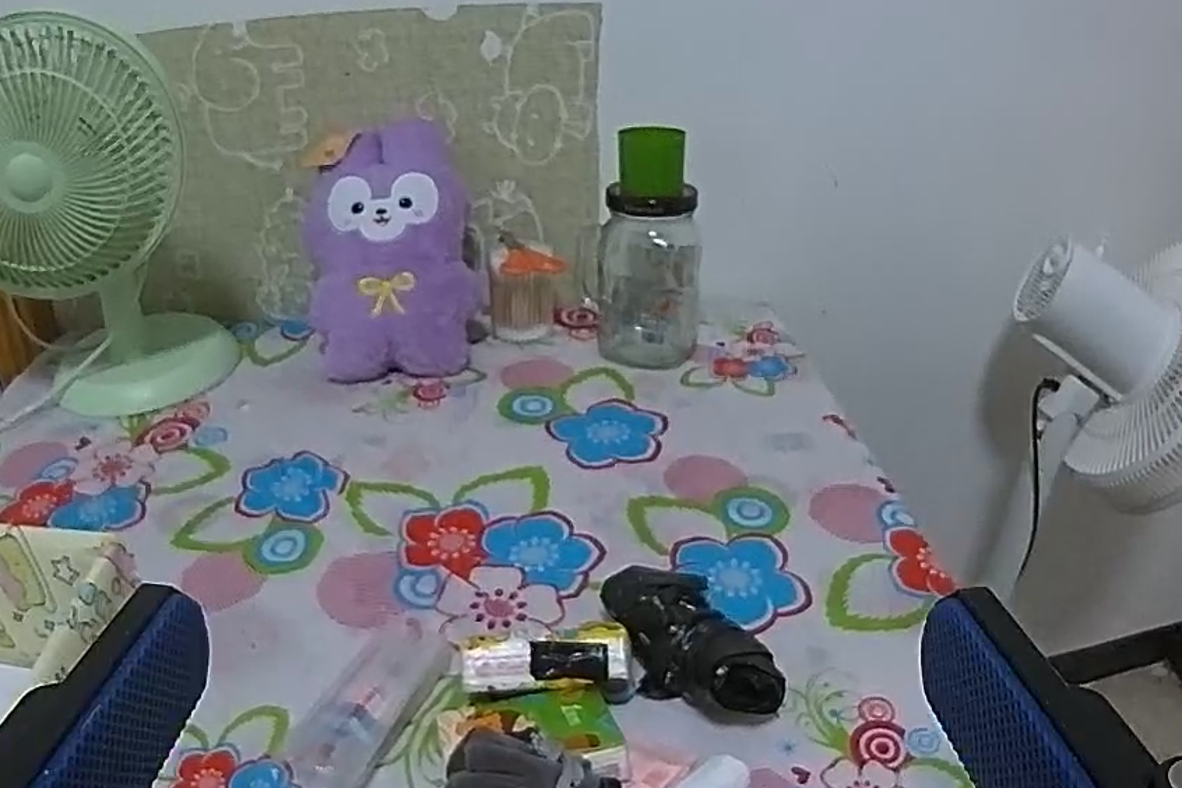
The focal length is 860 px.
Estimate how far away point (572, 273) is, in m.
0.809
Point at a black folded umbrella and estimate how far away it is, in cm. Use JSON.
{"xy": [697, 640], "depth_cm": 37.5}
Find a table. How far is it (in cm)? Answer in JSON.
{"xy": [710, 425], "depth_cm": 60.9}
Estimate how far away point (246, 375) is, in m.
0.694
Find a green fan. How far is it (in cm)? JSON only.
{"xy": [53, 190], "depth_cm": 50.8}
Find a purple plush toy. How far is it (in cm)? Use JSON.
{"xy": [389, 257], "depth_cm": 66.4}
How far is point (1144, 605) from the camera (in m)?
1.110
